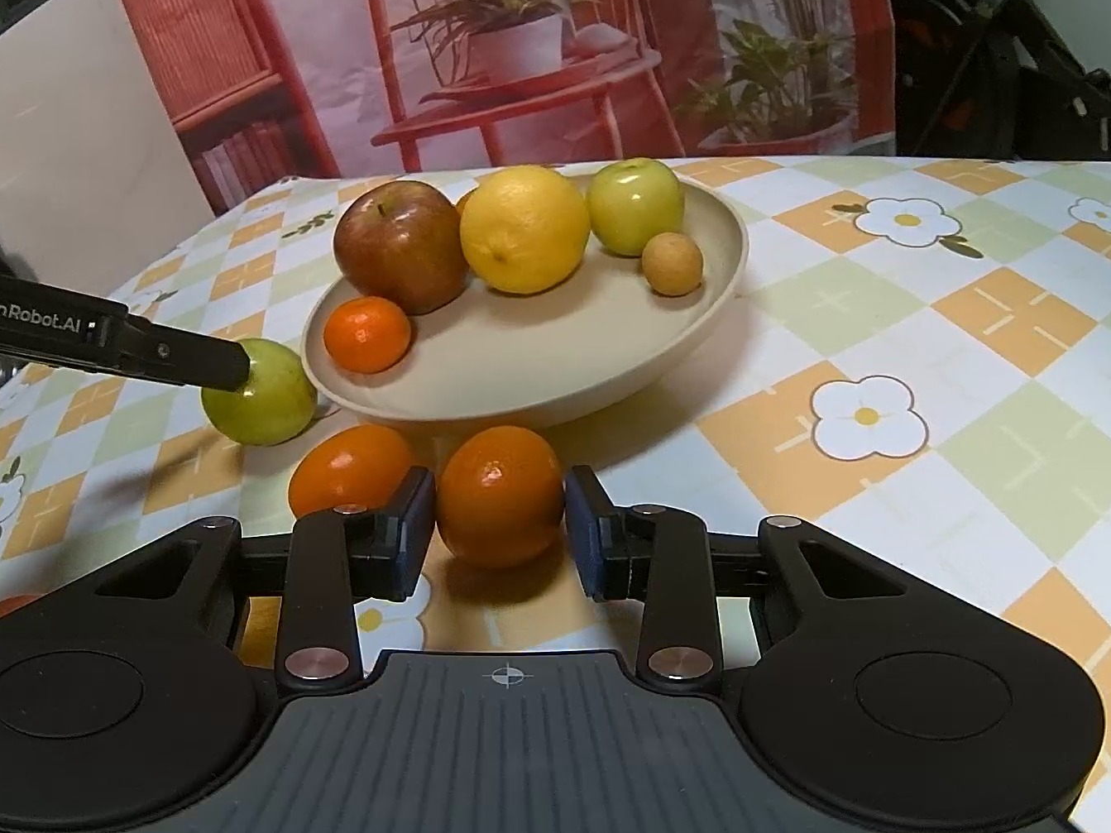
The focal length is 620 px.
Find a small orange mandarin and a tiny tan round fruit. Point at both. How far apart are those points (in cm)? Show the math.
Small orange mandarin: at (365, 336), depth ≈ 25.5 cm
Tiny tan round fruit: at (673, 261), depth ≈ 23.9 cm
Offset in the image plane ≈ 12.9 cm
Depth offset = 25.5 - 23.9 = 1.6 cm
Straight-line distance = sqrt(offset in the image plane^2 + depth offset^2) = sqrt(12.9^2 + 1.6^2) = 13.0 cm
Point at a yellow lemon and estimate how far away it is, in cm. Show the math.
Location: (526, 220)
Edge pixels: (478, 276), (571, 183)
Span in the image = sqrt((571 - 478)^2 + (276 - 183)^2) = 132 px
Real span ≈ 5.6 cm
Distance from the camera = focal length * real span / span in the image = 620 * 5.6 / 132 = 26.3 cm
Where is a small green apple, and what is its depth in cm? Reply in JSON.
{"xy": [273, 407], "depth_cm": 23.5}
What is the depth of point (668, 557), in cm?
8.4
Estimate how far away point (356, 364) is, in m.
0.26
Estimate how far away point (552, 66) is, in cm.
86.8
